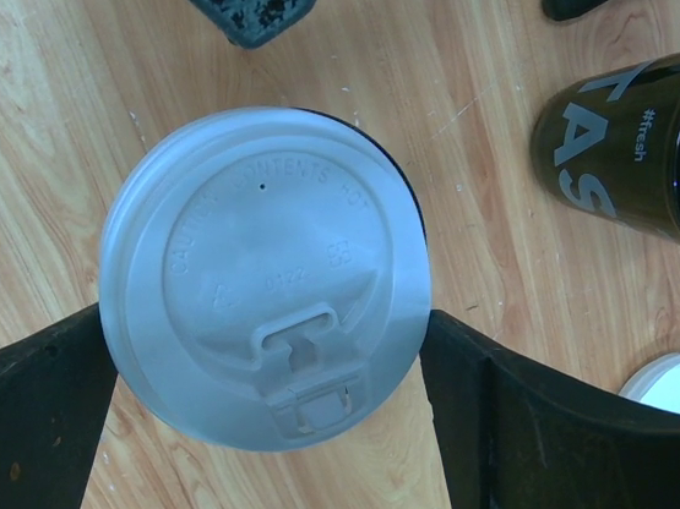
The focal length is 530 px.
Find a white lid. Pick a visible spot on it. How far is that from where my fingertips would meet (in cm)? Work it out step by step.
Where the fingertips would meet: pixel (268, 315), depth: about 14.9 cm
White lid: pixel (267, 288), depth: about 12.7 cm
Ahead = object depth - fingertip depth = 12.7 - 14.9 = -2.2 cm
Right of the fingertips: about 0.1 cm
Down from the fingertips: about -0.9 cm
Total distance = sqrt(ahead^2 + right^2 + down^2) = sqrt((-2.2)^2 + 0.1^2 + (-0.9)^2) = 2.4 cm
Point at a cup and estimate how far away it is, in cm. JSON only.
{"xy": [672, 143], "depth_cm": 17.5}
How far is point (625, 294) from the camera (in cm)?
30.3
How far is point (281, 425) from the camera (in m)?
0.128
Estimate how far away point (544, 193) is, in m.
0.275
